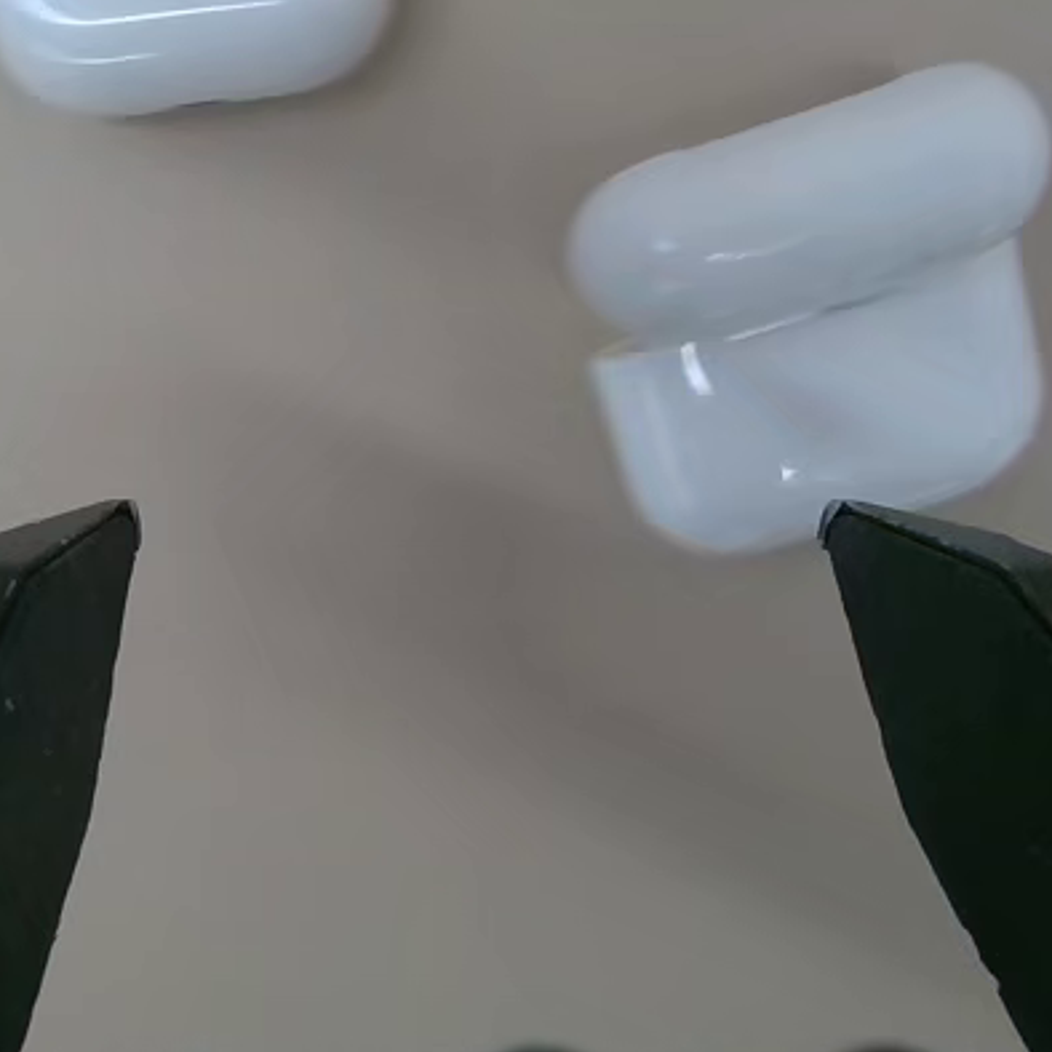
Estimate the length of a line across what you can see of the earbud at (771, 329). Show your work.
True size ≈ 5.1 cm
Edges: (596, 378), (1019, 262)
Size in the image = sqrt((1019 - 596)^2 + (378 - 262)^2) = 439 px
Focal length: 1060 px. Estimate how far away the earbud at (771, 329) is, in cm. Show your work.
Distance = focal length * true size / size in the image = 1060 * 5.1 / 439 = 12.3 cm
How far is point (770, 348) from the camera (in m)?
0.125
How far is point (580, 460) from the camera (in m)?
0.139
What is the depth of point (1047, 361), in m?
0.142
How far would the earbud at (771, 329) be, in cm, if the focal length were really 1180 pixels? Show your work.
Distance = focal length * true size / size in the image = 1180 * 5.1 / 439 = 13.7 cm
